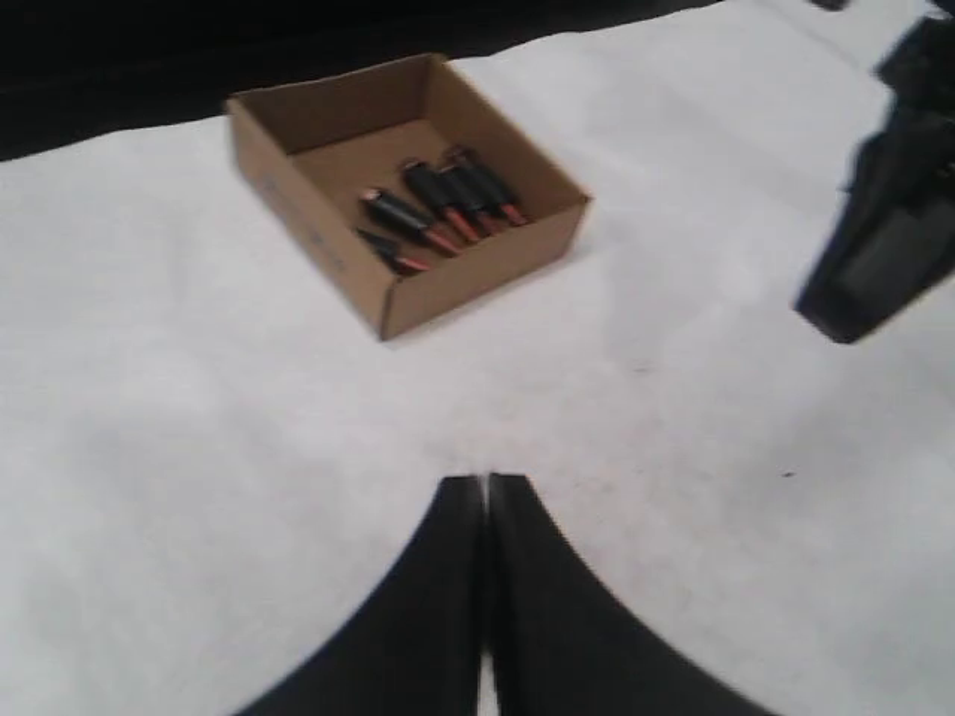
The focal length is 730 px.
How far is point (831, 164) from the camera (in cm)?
60.2
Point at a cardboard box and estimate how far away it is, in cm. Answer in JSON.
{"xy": [323, 140], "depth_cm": 46.6}
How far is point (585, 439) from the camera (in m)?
0.38
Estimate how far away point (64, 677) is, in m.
0.27
